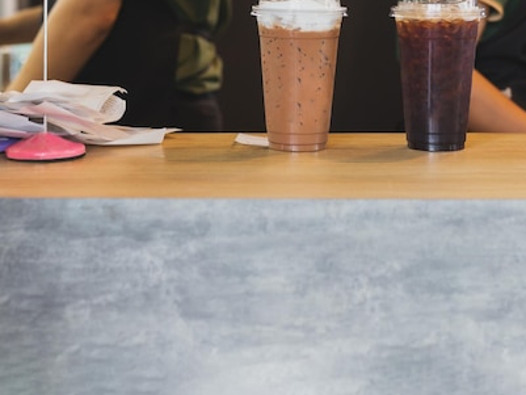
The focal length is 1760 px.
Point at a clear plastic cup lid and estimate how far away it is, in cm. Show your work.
Pixel: (441, 7)
Endpoints: (391, 9), (482, 7)
Span in pixels = sqrt((482 - 391)^2 + (9 - 7)^2) = 91 px
Physical span ≈ 9.5 cm
Depth = focal length * physical span / span in pixels = 1760 * 9.5 / 91 = 183.7 cm
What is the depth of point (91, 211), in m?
1.65
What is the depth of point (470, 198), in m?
1.66
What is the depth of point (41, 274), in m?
1.66
